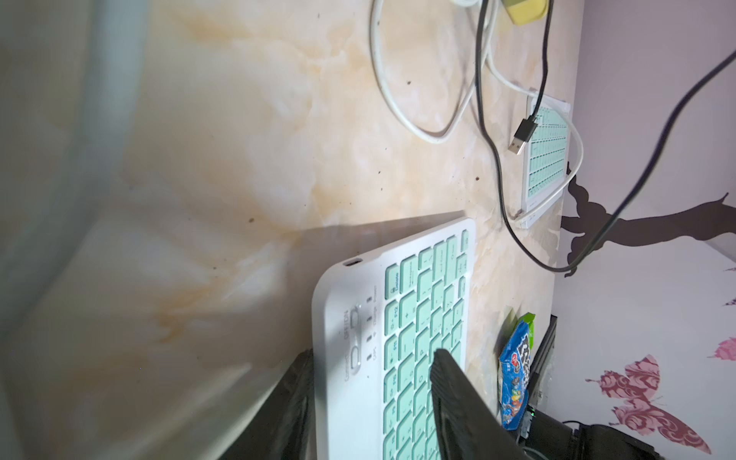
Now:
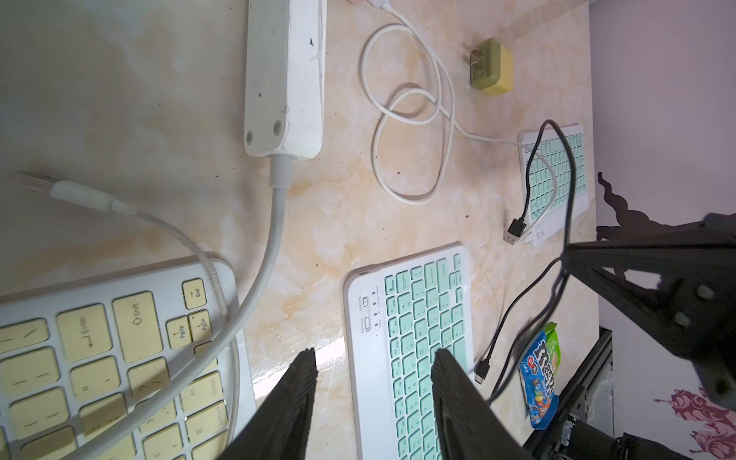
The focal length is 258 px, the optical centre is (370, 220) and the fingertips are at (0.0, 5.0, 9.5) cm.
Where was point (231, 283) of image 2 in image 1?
out of view
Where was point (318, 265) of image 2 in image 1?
[255, 221]
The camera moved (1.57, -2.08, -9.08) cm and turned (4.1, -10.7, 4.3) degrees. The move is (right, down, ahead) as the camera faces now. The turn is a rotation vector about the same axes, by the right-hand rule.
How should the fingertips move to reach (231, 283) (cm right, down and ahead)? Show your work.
Match in image 1: out of view, so can't triangulate
Estimated depth ≈ 14.6 cm
Right of the camera ≈ -7.9 cm
Down from the camera ≈ 3.3 cm
From the fingertips = (right, down, depth) − fingertips = (-7.9, 3.3, 14.6) − (0.0, 5.0, 9.5) = (-7.9, -1.7, 5.1) cm
Between the fingers? no
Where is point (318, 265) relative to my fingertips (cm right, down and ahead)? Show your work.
Match in image 1: (255, 221)
Lens distortion: small, but non-square pixels can throw off triangulation
Estimated depth ≈ 18.0 cm
Right of the camera ≈ -3.7 cm
Down from the camera ≈ 2.9 cm
From the fingertips = (right, down, depth) − fingertips = (-3.7, 2.9, 18.0) − (0.0, 5.0, 9.5) = (-3.7, -2.1, 8.5) cm
Between the fingers? no
